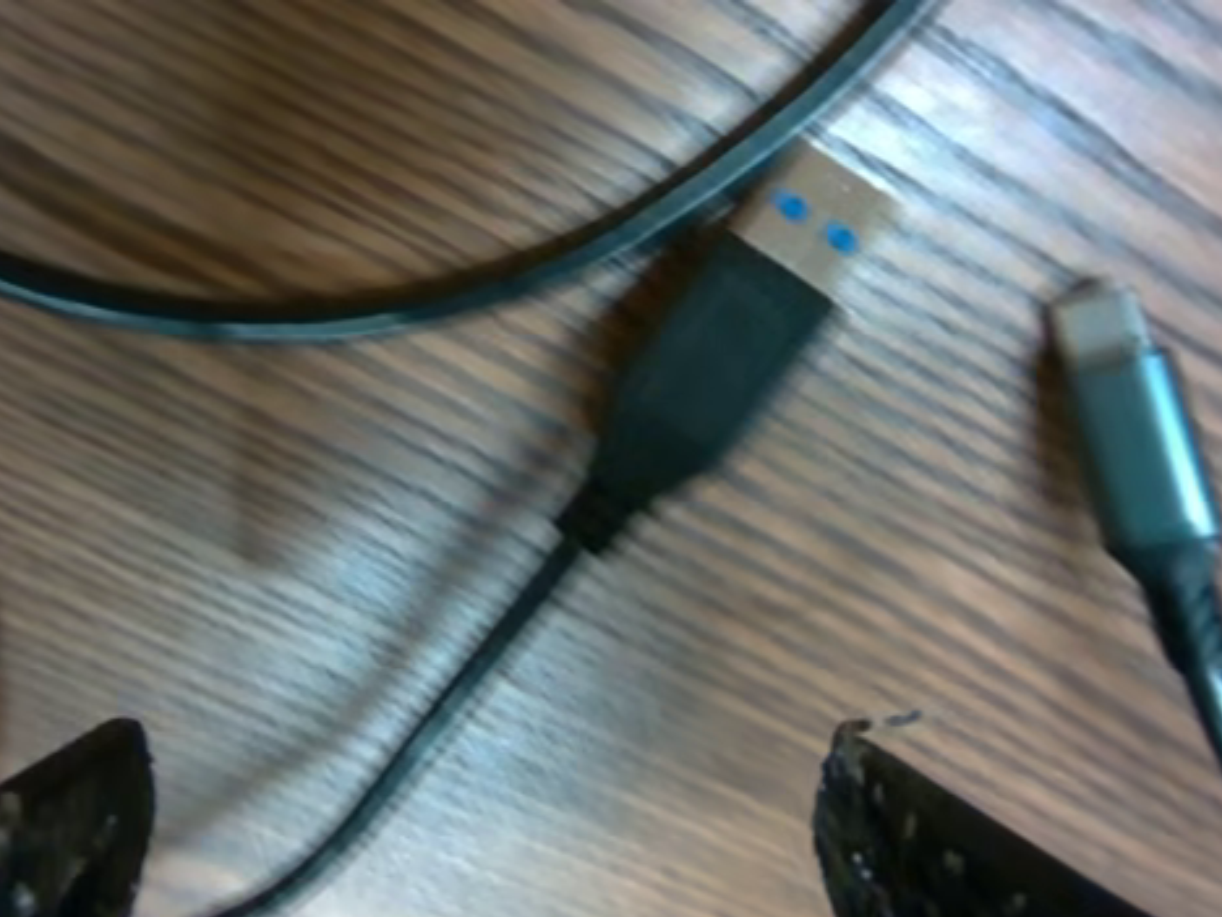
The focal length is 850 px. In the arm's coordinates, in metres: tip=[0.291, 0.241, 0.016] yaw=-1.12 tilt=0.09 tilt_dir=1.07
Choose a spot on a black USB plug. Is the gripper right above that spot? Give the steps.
Black USB plug: at (750, 312)
Spot straight below the gripper: (500, 647)
Offset right in the picture ≈ 0.026 m
Offset up in the picture ≈ 0.050 m
Picture right, in the arm's axes = (cos(yaw), sin(yaw)) = (cos(-1.12), sin(-1.12)) = (0.436, -0.900)
Picture up, in the arm's axes = (-sin(yaw), cos(yaw)) = (0.900, 0.436)
Move = offset right * picture right + offset up * picture up = 0.026 * (0.436, -0.900) + 0.050 * (0.900, 0.436) = (0.056, -0.002) m
New position = tip + move = (0.291, 0.241) + (0.056, -0.002) = (0.347, 0.239) m
Distance to move = sqrt(0.056^2 + (-0.002)^2) = 0.056 m
Lined up (within 0.02 m)? 0.056 >= 0.02, so no
